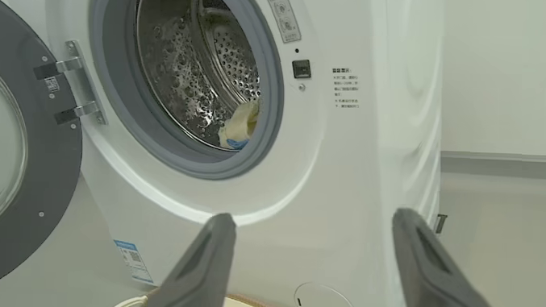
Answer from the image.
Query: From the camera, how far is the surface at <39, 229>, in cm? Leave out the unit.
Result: 64.6
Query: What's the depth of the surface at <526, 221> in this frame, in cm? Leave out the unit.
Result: 85.9
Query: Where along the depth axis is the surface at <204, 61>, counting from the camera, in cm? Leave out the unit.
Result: 84.0
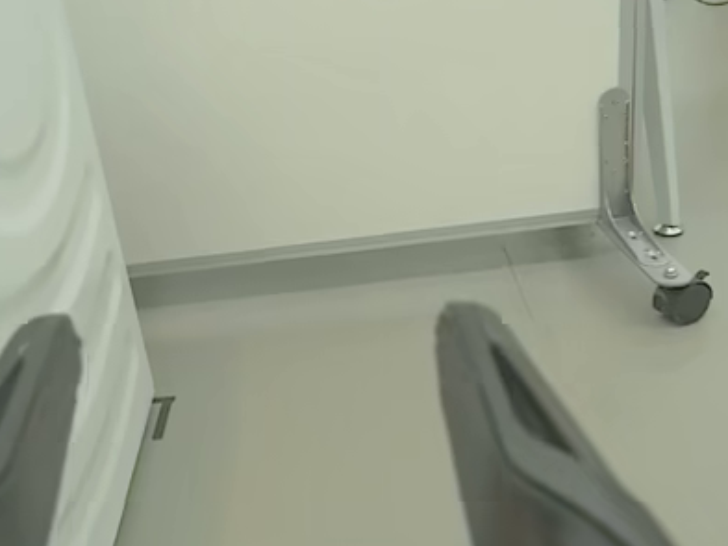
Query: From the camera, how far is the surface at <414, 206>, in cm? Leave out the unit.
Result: 120.2
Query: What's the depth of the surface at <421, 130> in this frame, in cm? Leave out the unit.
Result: 115.6
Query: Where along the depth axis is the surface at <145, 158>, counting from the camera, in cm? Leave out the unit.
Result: 112.6
